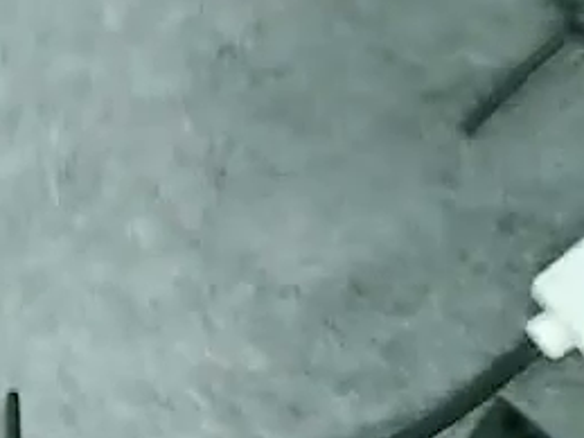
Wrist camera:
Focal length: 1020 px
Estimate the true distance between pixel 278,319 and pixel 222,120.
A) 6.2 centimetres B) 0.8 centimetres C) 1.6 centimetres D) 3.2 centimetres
A
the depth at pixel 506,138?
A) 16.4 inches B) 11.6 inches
B
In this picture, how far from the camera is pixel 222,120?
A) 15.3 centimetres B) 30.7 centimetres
B
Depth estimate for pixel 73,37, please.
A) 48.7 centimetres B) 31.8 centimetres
B
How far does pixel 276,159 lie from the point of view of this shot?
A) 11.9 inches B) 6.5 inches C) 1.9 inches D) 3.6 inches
A
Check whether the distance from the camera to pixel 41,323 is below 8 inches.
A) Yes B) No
B
